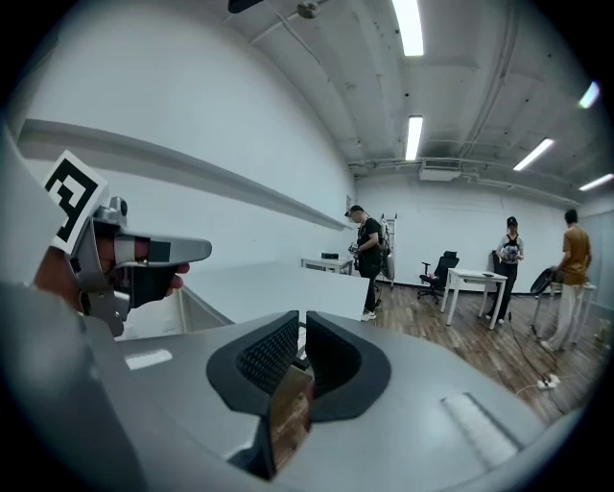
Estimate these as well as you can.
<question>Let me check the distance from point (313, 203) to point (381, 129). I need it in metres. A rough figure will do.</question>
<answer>about 2.1 meters</answer>
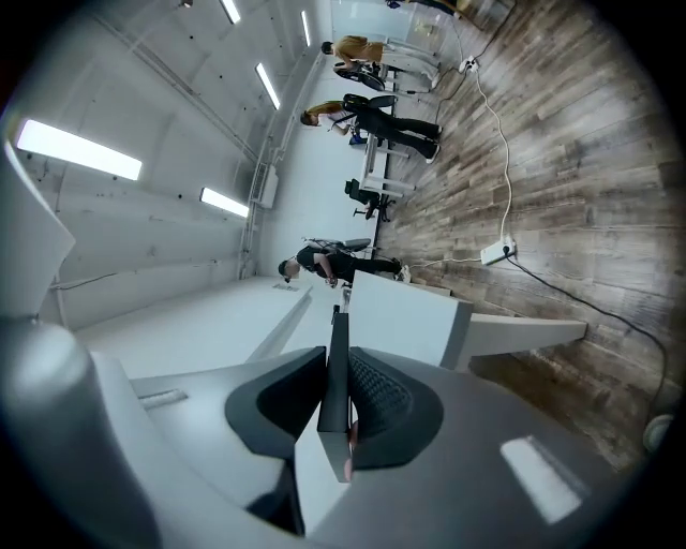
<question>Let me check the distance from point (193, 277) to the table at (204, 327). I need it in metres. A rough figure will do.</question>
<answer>about 1.3 meters</answer>
